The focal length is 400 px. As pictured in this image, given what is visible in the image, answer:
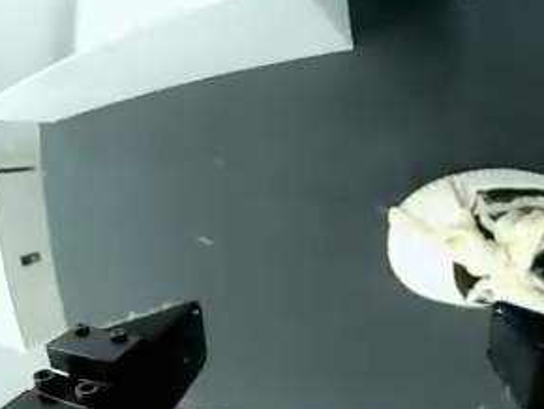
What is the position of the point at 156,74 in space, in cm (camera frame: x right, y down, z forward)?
(-10.0, -10.6, 31.0)

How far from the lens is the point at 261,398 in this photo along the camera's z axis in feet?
1.25

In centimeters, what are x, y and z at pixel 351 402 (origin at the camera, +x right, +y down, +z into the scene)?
(6.9, 19.3, 34.4)

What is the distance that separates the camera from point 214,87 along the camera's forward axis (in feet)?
1.14

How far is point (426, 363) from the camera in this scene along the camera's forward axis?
311 mm

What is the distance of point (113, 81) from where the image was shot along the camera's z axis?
30.8 centimetres

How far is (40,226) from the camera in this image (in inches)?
35.01

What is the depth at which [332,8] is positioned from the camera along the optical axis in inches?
9.28

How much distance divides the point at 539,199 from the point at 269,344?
0.884 ft

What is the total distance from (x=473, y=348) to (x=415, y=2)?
29.6 cm

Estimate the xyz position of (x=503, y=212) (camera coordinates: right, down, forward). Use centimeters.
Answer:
(14.7, 0.8, 22.3)

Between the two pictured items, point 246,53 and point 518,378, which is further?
point 246,53

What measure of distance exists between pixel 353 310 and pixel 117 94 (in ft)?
0.97

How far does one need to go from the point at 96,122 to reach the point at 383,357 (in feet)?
1.25

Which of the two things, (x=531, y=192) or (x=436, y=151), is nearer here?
(x=531, y=192)

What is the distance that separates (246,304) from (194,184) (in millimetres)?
122

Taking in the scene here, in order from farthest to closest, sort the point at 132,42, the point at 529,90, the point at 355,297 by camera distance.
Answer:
the point at 355,297
the point at 529,90
the point at 132,42

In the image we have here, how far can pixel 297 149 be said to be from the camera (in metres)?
0.33

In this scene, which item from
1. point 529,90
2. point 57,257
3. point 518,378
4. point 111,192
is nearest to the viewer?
point 518,378

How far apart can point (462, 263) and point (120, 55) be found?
26.1 cm

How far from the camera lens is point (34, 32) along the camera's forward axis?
0.39 m

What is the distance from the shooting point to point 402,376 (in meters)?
0.32

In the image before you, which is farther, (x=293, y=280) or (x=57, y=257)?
(x=57, y=257)
